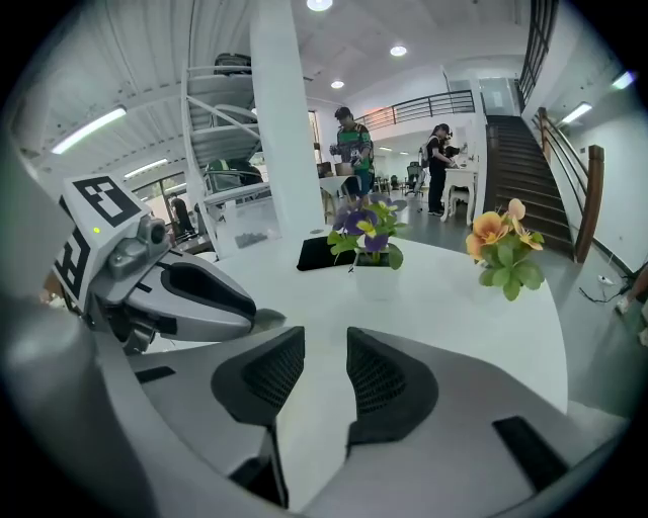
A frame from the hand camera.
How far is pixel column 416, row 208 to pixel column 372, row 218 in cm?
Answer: 330.8
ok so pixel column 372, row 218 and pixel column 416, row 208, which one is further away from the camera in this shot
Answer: pixel column 416, row 208
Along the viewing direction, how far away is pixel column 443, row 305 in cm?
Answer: 19.3
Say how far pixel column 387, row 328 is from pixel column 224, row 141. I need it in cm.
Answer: 144.5
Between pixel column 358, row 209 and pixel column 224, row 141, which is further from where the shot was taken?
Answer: pixel column 224, row 141
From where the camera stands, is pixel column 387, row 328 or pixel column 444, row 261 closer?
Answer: pixel column 387, row 328
